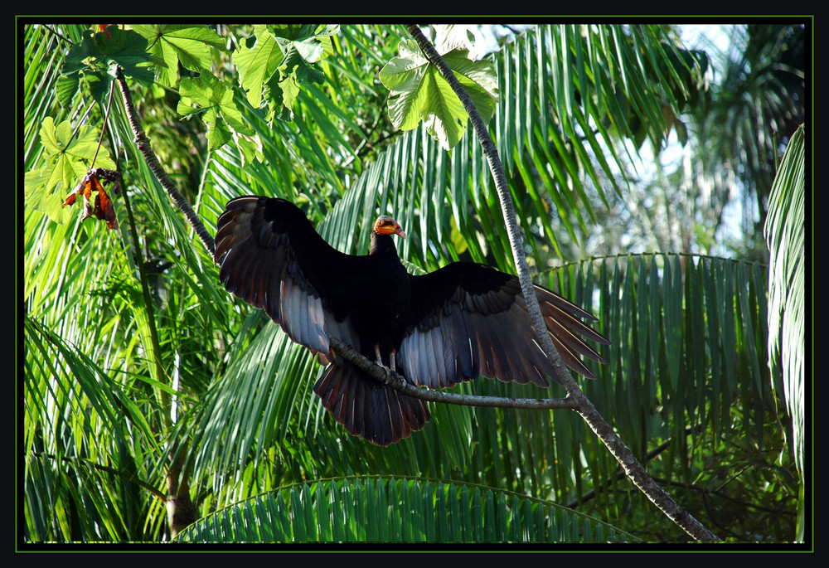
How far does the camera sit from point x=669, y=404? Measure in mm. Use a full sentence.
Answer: The camera is separated from point x=669, y=404 by 4569 millimetres.
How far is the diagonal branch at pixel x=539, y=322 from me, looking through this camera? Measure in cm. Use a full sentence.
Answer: The z-distance from the camera to the diagonal branch at pixel x=539, y=322 is 365.8 centimetres.
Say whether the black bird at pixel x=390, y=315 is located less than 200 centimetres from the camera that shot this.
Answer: No.
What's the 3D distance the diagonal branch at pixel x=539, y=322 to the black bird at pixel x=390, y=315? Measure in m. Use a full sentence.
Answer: A straight line from the diagonal branch at pixel x=539, y=322 to the black bird at pixel x=390, y=315 would be 0.686 metres long.
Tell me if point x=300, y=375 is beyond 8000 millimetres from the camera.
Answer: No.
